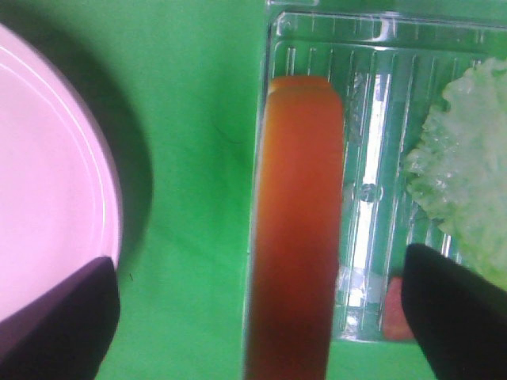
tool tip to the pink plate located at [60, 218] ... 13.8 cm
